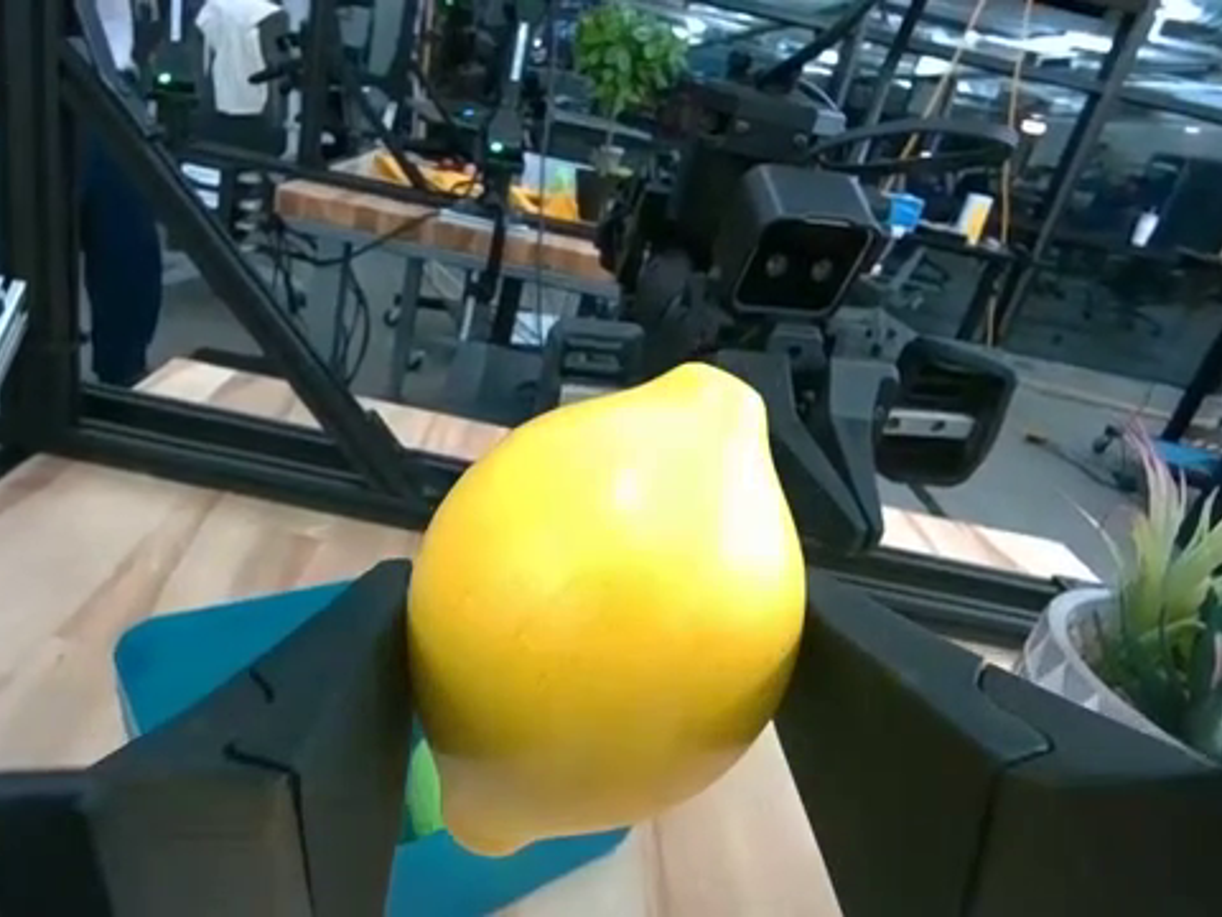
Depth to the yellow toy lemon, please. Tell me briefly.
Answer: That's 8.0 cm.
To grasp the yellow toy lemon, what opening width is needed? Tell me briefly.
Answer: Probably around 4.3 cm.
